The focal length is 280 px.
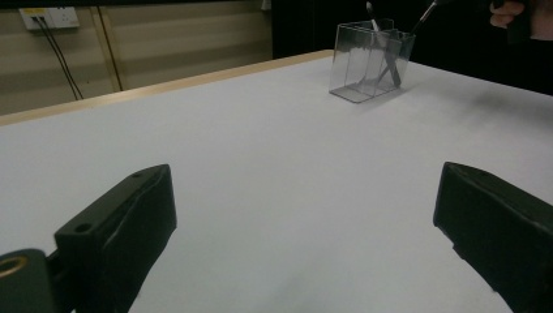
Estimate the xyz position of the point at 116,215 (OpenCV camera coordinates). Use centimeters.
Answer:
(-3.6, 1.3, 6.4)

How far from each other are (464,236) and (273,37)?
1480 mm

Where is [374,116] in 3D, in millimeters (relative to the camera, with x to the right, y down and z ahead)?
(134, -55, 386)

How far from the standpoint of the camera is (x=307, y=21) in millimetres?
1220

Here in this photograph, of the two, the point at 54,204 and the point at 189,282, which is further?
the point at 54,204

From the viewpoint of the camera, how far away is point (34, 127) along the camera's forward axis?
1.069 feet

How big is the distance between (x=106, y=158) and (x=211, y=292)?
18.9cm

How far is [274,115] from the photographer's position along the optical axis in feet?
1.235

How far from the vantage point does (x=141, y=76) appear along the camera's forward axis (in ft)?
4.730

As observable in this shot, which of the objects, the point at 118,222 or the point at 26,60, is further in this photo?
the point at 26,60

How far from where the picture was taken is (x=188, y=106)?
390mm

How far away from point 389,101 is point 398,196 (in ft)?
0.737

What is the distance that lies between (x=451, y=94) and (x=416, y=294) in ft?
1.308

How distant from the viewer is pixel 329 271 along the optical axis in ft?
0.618

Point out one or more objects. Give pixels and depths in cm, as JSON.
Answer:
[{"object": "socket", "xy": [50, 17], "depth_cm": 109.1}]

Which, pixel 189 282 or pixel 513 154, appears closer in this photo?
pixel 189 282

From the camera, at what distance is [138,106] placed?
0.383m

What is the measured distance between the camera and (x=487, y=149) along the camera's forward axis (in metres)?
0.327
